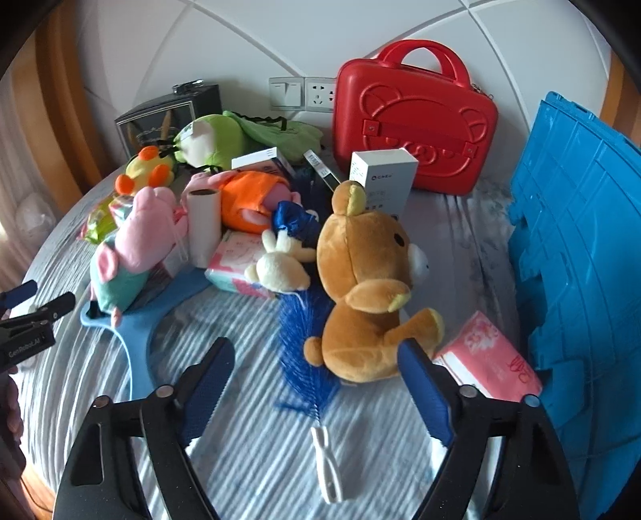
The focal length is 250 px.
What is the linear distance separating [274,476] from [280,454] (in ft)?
0.09

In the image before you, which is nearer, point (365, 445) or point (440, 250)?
point (365, 445)

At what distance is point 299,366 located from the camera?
227 mm

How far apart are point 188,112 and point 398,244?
494 millimetres

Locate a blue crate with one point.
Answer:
(580, 280)

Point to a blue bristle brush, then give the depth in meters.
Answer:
(300, 363), 0.228 meters

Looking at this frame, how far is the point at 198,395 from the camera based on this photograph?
0.238ft

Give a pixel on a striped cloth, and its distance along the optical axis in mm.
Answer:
(256,440), 199 mm

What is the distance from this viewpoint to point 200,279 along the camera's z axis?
306 mm

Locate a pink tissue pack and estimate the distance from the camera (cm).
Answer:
[488, 360], 16.7 cm

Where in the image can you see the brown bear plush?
(364, 280)

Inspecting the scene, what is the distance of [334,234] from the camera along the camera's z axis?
0.22 meters

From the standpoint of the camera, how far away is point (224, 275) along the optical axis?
0.890 feet

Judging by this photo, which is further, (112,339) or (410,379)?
(112,339)

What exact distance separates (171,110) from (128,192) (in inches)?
8.20

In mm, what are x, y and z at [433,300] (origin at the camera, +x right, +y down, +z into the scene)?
(152, 36, 294)

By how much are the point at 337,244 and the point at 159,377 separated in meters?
0.25

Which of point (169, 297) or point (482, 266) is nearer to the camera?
point (169, 297)

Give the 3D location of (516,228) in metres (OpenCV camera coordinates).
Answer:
(0.349, -0.078, 0.319)

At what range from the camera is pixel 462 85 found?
26.0 cm

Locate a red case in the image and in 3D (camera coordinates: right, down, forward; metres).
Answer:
[416, 116], at (0.158, -0.246, 0.307)

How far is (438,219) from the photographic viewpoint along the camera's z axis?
38.9 cm

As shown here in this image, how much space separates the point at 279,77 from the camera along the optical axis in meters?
0.41
